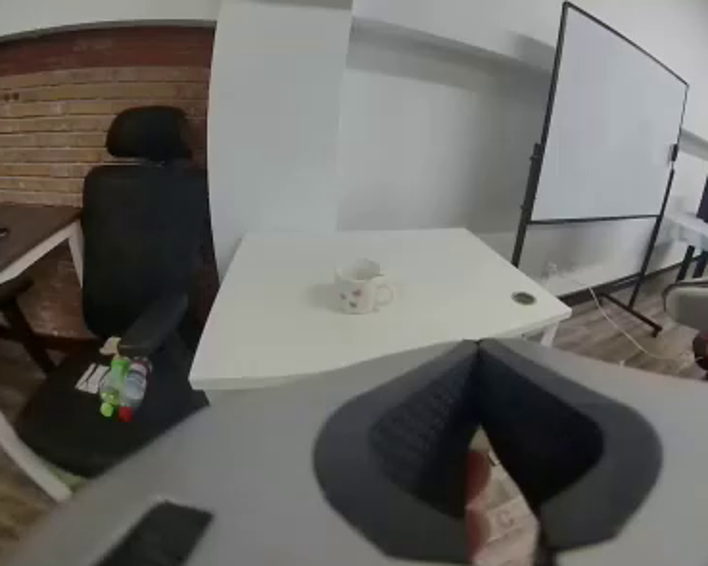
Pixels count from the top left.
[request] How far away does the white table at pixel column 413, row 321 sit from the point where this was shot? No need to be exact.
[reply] 629 mm
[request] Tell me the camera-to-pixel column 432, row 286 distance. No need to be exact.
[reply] 737 mm
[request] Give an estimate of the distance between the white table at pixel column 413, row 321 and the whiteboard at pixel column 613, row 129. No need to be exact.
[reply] 1228 mm
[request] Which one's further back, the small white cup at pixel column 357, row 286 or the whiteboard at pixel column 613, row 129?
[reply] the whiteboard
